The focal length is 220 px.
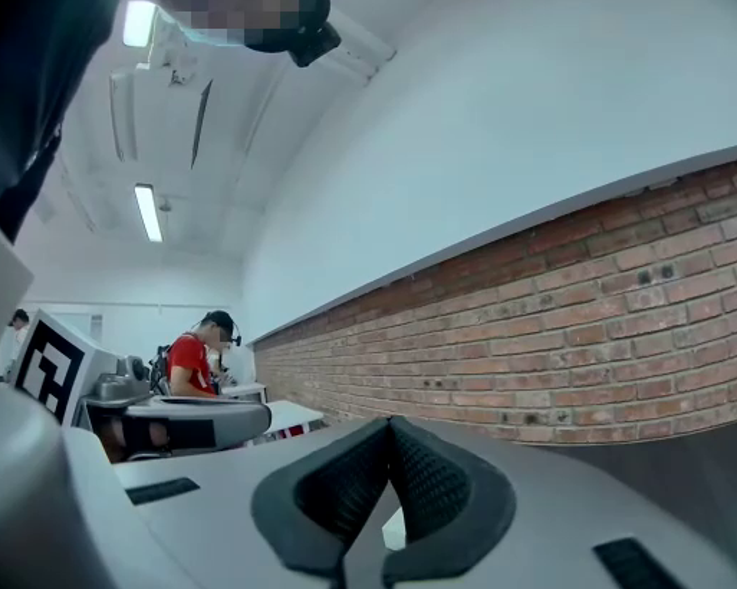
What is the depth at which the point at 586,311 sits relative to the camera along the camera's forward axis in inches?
16.75

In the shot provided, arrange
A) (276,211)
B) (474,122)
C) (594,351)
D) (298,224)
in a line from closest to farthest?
(594,351) < (474,122) < (298,224) < (276,211)

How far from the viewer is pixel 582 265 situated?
0.44m

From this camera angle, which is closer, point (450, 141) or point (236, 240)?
point (450, 141)

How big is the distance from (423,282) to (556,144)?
2.158 ft

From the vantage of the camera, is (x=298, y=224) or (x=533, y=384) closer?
(x=533, y=384)

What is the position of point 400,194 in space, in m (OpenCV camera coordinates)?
(0.117, -0.394, 0.817)

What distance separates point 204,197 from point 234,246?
3.967 feet

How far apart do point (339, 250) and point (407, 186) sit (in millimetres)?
491

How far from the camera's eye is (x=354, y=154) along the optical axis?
3.638 ft

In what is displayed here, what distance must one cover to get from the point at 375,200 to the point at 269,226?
1.90 m

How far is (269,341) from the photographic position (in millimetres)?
2616

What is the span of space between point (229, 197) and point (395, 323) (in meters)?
2.87

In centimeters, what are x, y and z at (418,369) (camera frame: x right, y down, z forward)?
(20.8, 31.7, 86.5)

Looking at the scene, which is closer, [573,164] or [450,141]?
[573,164]

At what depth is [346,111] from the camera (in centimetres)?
127.3

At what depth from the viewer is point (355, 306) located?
1.24 m

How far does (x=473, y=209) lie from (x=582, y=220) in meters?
0.33

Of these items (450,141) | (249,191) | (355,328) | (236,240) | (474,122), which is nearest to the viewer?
(474,122)

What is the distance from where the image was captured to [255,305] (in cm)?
269.6

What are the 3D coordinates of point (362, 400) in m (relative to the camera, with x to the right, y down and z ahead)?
(-0.041, 0.585, 1.136)

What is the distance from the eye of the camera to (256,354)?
326.1 centimetres

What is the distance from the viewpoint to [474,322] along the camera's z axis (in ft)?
2.28
